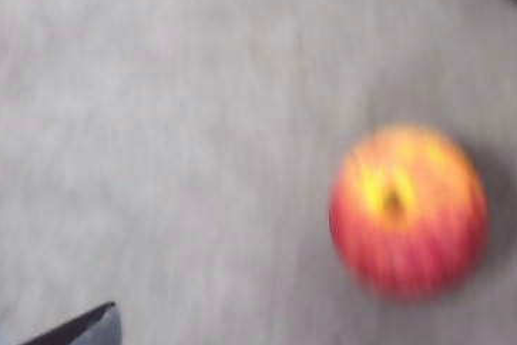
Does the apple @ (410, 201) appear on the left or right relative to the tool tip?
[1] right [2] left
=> 1
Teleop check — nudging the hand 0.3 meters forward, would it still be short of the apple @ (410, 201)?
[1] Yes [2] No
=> 2
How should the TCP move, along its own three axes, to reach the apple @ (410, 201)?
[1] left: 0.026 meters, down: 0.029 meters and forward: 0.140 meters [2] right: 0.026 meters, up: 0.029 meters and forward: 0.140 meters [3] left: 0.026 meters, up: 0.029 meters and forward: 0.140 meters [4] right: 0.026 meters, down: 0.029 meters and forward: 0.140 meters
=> 4
